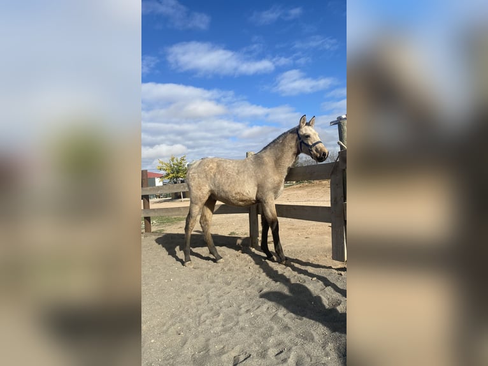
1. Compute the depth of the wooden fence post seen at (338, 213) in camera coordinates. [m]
3.671
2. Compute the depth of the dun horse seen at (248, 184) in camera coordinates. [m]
4.400
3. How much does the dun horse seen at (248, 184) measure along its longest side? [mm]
2152
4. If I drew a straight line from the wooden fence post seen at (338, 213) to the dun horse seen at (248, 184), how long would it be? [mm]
1251
